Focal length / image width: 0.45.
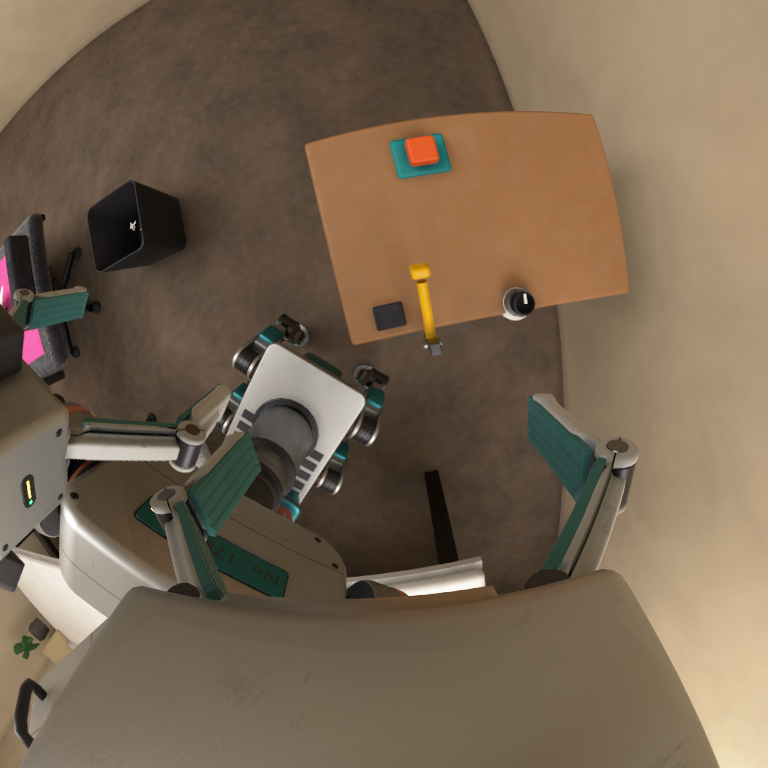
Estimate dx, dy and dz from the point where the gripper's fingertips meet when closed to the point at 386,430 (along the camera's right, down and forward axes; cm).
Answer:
(1.0, 18.4, 137.1)

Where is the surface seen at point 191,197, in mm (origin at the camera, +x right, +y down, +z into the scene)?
(-860, -833, 1205)

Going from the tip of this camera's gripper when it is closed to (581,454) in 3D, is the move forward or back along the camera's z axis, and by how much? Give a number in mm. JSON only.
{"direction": "back", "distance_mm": 64}

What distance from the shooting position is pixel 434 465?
159.8cm

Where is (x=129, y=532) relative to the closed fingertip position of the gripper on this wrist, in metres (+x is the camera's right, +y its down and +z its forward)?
(-0.291, 0.143, 0.119)

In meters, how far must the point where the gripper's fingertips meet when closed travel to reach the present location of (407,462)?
1.469

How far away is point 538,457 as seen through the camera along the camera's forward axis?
158.6 centimetres

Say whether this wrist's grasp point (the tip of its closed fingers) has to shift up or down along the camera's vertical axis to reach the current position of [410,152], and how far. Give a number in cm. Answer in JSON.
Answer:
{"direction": "up", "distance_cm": 41.2}

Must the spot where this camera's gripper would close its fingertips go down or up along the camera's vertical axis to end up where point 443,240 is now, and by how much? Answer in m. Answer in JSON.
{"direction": "up", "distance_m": 0.281}

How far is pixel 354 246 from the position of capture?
1.871 ft

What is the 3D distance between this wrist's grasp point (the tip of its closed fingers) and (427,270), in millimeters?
353

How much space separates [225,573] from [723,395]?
0.995 m

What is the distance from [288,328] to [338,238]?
590 millimetres

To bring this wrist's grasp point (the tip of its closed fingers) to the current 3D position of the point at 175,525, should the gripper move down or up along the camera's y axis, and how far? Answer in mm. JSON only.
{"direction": "down", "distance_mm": 23}

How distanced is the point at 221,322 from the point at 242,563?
1262 millimetres

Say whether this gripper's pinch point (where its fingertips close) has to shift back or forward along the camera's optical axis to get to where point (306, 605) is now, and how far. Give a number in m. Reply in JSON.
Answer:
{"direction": "back", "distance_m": 0.117}

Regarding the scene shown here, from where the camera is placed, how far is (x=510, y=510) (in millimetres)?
1692

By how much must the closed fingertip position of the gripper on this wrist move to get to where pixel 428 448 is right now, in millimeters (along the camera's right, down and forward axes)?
(206, 274, 1399)

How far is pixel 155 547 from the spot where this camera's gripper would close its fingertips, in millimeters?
332

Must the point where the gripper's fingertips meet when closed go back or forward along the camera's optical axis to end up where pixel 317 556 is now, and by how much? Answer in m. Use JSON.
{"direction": "forward", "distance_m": 0.300}
